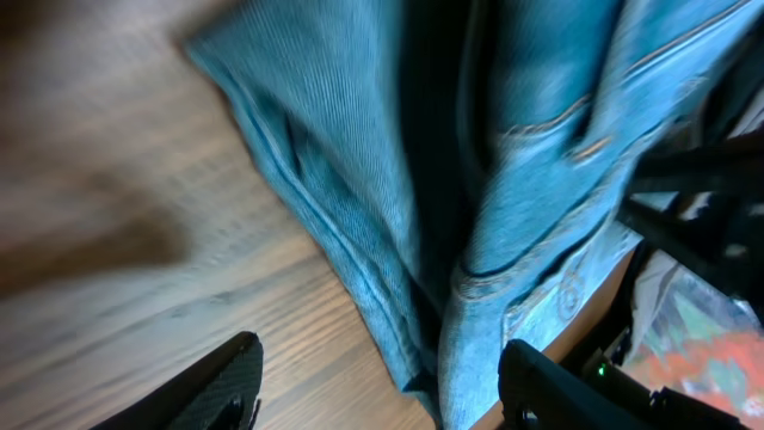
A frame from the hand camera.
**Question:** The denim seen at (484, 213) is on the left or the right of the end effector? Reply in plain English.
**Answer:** That's right.

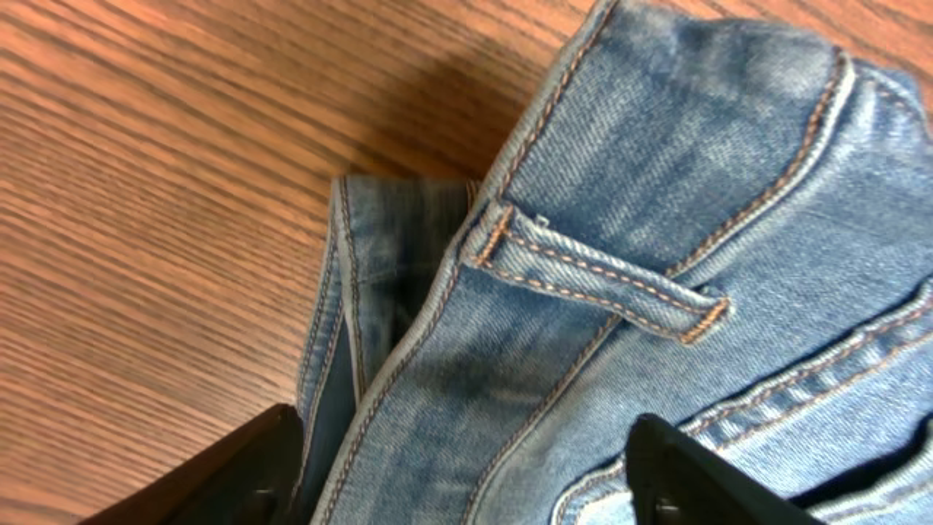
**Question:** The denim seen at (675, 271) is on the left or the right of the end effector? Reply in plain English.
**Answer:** That's right.

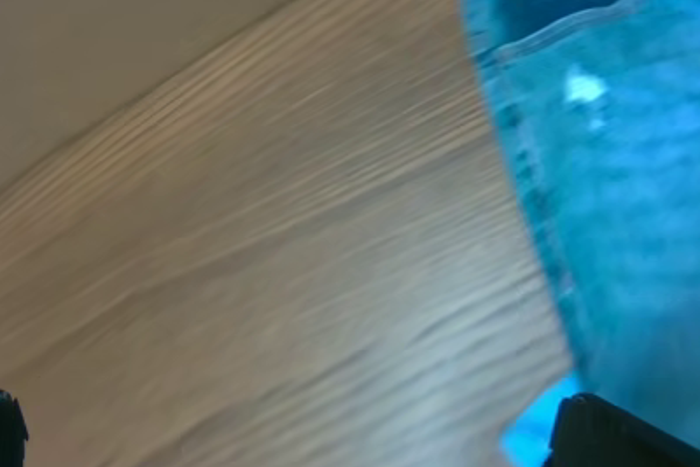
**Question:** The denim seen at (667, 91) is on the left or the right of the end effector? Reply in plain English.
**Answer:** That's right.

